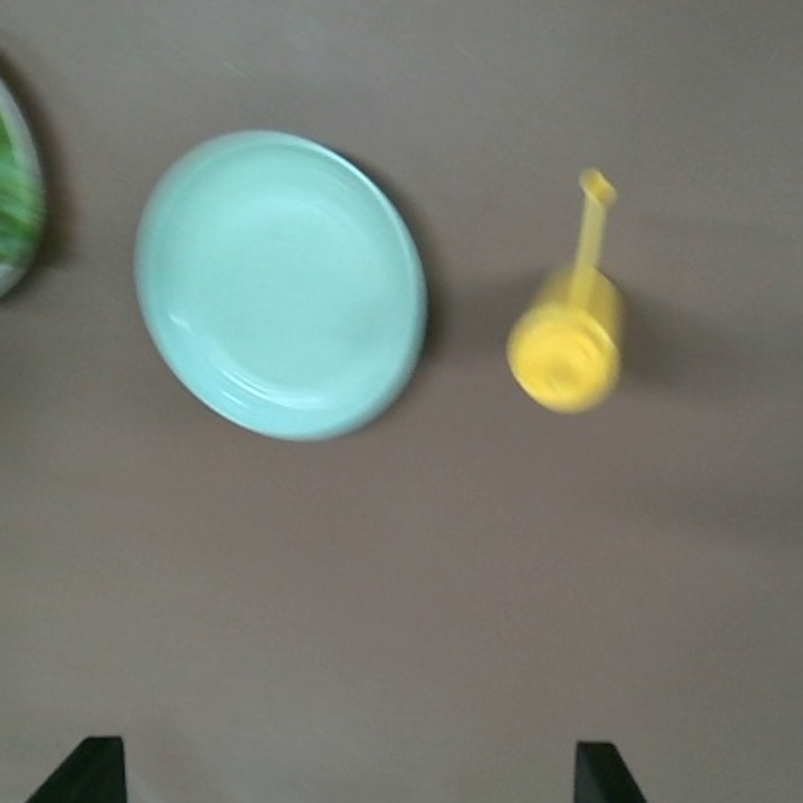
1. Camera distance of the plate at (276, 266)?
Approximately 521 mm.
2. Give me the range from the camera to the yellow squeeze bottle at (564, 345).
Approximately 352 mm.
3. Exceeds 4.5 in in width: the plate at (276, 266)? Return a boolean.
True
